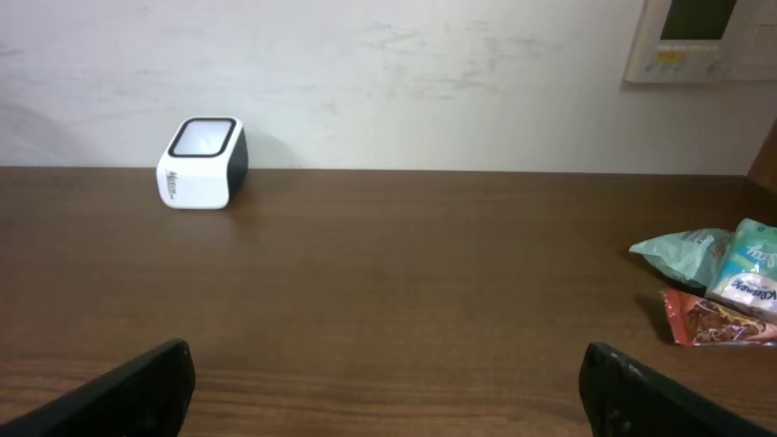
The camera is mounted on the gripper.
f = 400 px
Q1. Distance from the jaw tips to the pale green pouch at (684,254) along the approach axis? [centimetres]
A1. 25.8 cm.

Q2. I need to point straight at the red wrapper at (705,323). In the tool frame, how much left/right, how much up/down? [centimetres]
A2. 25.5 cm to the right and 13.6 cm down.

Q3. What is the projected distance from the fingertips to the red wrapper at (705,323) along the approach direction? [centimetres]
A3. 17.9 cm.

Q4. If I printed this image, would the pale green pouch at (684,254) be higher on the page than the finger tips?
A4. Yes.

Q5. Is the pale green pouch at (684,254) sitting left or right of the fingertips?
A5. Right.

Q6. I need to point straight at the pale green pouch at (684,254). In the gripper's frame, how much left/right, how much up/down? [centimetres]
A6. 28.7 cm to the right and 11.8 cm down.

